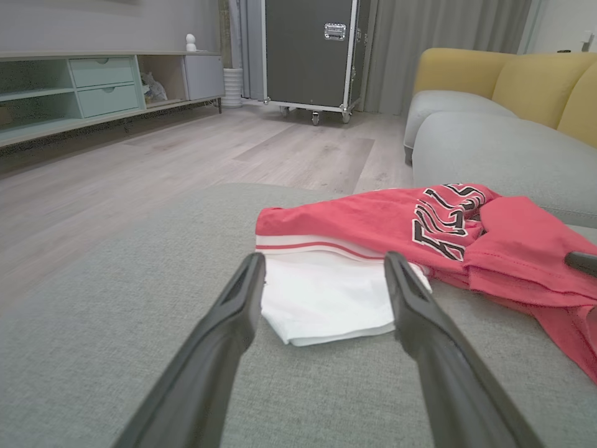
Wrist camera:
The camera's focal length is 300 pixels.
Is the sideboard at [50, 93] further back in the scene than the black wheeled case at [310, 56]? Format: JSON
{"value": false}

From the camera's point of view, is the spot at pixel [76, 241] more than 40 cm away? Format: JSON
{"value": true}

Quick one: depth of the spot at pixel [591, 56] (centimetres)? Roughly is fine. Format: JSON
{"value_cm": 121}

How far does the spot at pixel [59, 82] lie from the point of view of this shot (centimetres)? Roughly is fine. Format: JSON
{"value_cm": 162}

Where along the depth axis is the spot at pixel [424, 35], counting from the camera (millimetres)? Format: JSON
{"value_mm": 3017}

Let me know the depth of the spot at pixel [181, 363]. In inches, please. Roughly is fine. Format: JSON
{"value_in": 3}

